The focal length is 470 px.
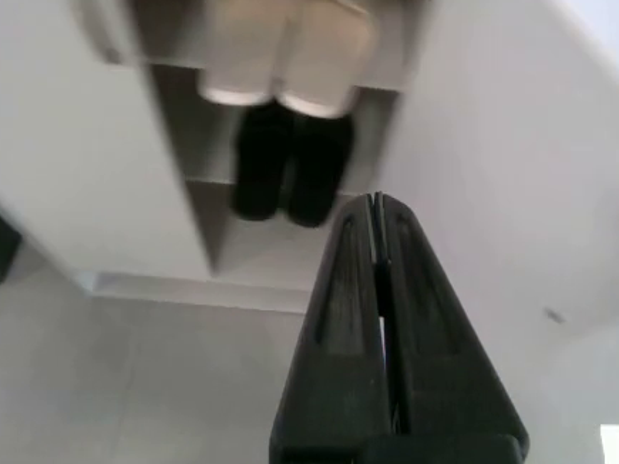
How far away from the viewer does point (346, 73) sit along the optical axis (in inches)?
19.80

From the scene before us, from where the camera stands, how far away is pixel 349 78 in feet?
1.643

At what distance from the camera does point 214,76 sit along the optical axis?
498 mm

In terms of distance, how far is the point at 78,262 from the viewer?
2.933 feet

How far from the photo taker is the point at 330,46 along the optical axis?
51.2 centimetres

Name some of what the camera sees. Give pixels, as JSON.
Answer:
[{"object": "slippers", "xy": [296, 44]}]

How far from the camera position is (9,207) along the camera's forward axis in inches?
28.75
